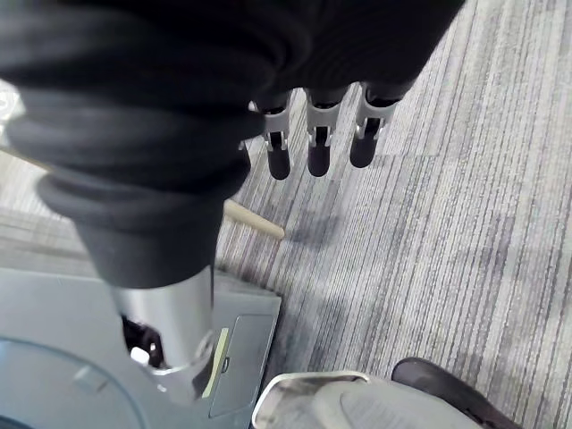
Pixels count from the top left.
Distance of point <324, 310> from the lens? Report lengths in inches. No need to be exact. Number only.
18

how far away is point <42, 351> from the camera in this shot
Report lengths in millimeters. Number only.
213

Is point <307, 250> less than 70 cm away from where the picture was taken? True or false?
True

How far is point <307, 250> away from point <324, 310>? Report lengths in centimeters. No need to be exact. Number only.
11

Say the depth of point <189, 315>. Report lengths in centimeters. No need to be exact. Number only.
8

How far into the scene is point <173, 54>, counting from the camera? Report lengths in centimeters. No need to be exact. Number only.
4

